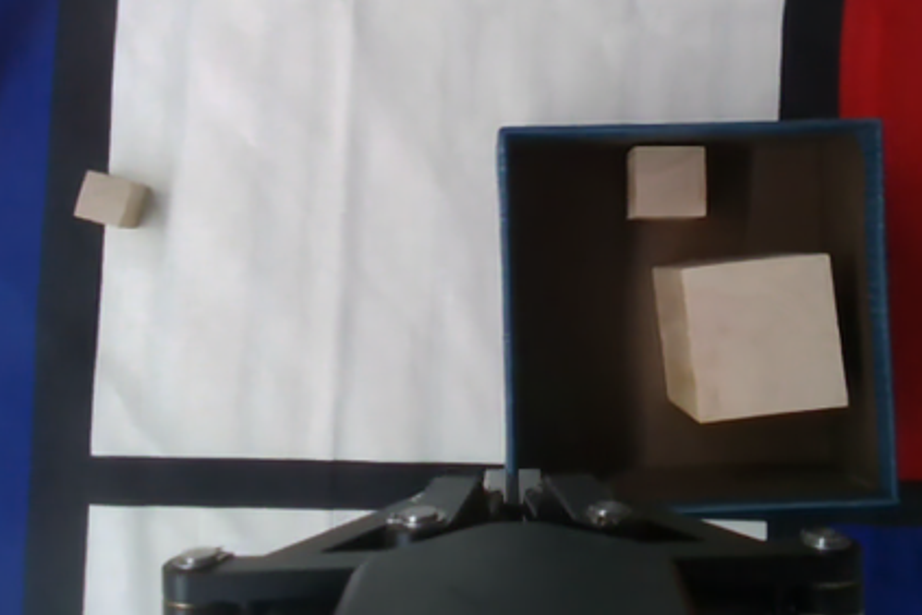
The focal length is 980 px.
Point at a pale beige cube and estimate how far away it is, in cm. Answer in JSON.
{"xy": [750, 339], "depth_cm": 37.6}
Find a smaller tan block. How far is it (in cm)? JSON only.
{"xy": [668, 179], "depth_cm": 41.0}
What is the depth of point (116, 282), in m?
0.43
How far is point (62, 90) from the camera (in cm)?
42.8
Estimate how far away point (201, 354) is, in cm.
42.7
